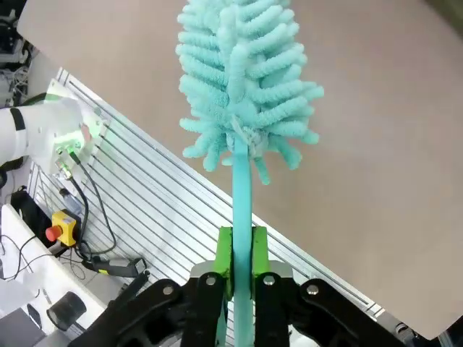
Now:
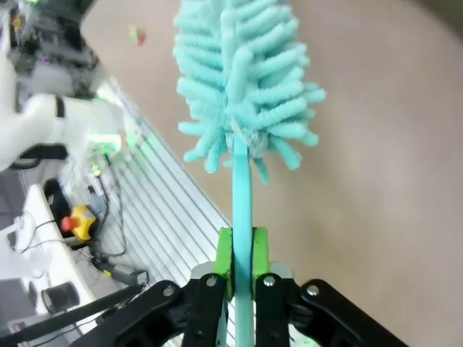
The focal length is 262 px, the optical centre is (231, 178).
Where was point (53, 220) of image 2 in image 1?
[34, 235]
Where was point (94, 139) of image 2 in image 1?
[57, 142]
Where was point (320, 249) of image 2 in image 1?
[315, 198]
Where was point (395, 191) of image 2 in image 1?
[373, 135]
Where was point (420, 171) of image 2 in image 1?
[392, 115]
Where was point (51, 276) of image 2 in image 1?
[48, 292]
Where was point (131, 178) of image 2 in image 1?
[102, 171]
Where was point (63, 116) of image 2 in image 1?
[23, 127]
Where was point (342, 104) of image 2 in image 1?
[313, 63]
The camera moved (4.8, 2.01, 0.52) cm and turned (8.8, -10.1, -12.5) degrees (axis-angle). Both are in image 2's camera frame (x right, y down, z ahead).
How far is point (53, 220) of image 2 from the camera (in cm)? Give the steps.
Same point in image 1: (34, 235)
Lens distortion: too large to triangulate
Depth ~ 67.9 cm
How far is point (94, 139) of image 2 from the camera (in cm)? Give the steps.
Same point in image 1: (57, 142)
Lens distortion: too large to triangulate
Depth ~ 56.7 cm
